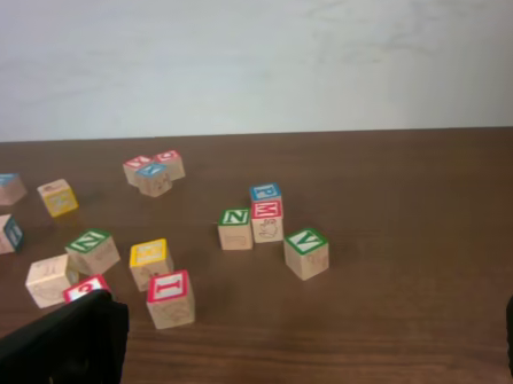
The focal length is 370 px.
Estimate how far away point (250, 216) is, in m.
0.381
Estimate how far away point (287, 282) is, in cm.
33.4
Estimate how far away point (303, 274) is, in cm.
33.1
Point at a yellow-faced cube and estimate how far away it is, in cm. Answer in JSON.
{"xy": [55, 193], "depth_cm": 43.9}
